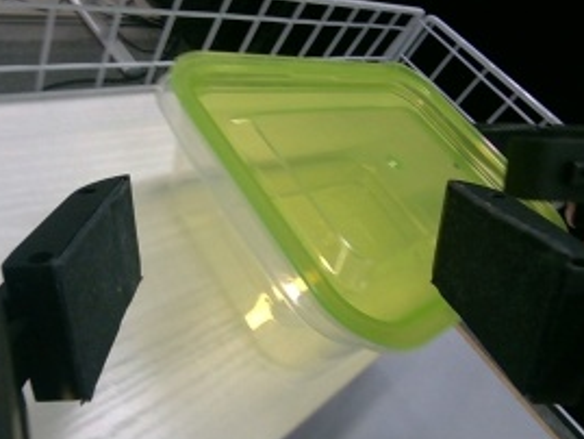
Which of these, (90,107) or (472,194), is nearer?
(472,194)

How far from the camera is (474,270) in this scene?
0.100 metres

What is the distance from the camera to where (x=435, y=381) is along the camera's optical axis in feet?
1.540

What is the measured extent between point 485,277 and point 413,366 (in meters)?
0.402

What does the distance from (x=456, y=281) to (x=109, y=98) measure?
0.439m

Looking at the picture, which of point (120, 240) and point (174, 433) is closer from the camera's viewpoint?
point (120, 240)

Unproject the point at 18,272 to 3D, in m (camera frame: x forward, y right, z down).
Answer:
(0.070, -0.043, 0.008)

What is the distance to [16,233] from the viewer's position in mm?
328

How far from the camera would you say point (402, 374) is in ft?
1.487

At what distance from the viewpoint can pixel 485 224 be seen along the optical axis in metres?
0.096

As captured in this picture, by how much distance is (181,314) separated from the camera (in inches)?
14.54

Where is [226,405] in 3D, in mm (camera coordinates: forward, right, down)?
(341, -48, 136)

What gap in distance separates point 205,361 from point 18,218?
177 mm

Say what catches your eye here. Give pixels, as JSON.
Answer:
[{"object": "container", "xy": [328, 198]}]

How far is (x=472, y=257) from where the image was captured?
10.1 centimetres

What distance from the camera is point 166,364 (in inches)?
13.32

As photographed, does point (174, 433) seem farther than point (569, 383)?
Yes
